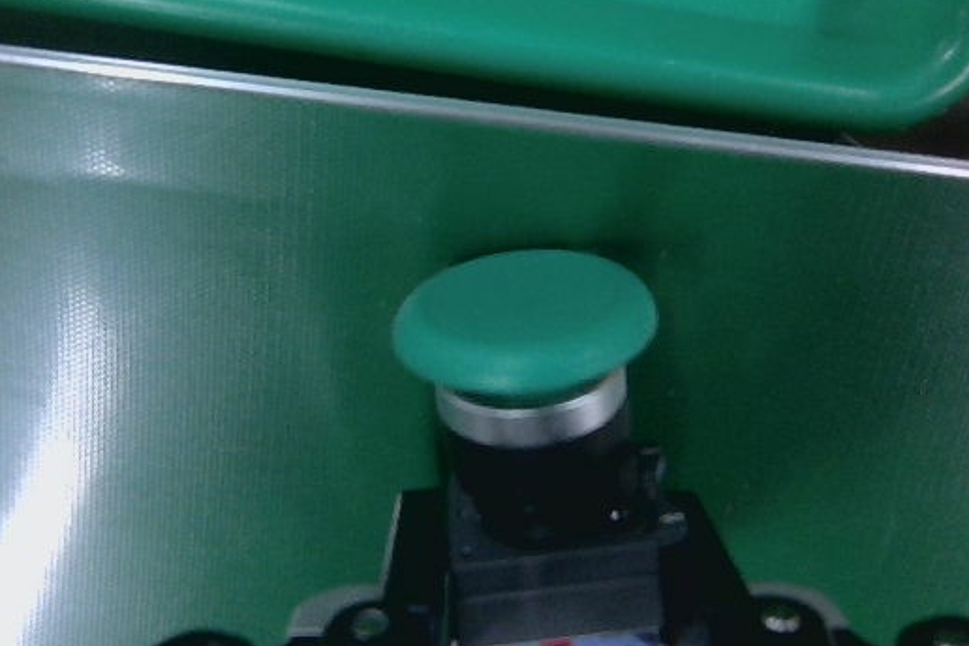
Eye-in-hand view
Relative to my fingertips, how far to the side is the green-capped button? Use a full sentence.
The sideways correction needed to align the end effector with the green-capped button is 0.6 cm to the left.
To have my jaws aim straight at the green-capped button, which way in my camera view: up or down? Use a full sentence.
In the gripper's camera frame, the direction toward the green-capped button is up.
